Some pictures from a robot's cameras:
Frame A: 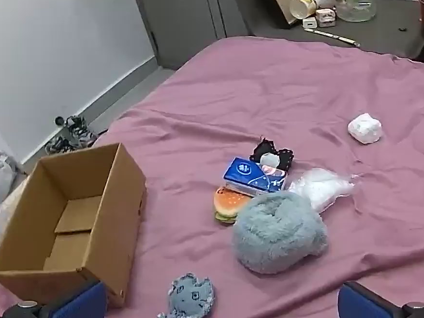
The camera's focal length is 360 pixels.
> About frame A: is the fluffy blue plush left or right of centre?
Right
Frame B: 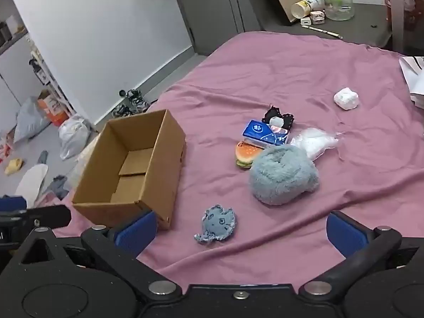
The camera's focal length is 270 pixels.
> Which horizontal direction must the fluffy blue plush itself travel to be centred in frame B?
Left
